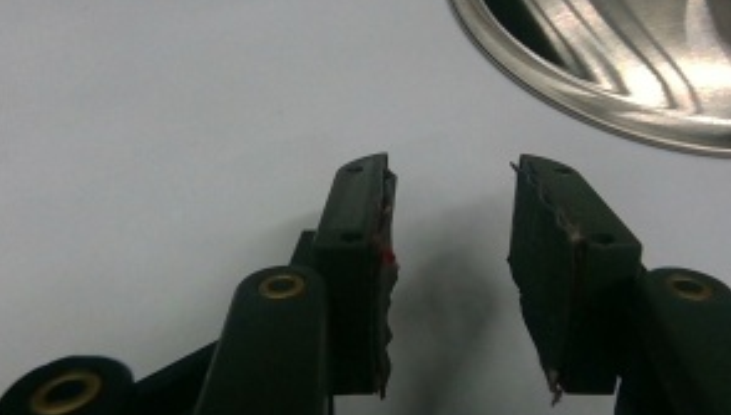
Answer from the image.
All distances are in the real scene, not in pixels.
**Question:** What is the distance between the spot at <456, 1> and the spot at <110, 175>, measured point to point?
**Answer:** roughly 10.8 centimetres

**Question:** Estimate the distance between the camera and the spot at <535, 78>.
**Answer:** About 14.2 centimetres from the camera.

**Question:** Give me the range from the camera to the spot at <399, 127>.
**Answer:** Maybe 14.0 centimetres.

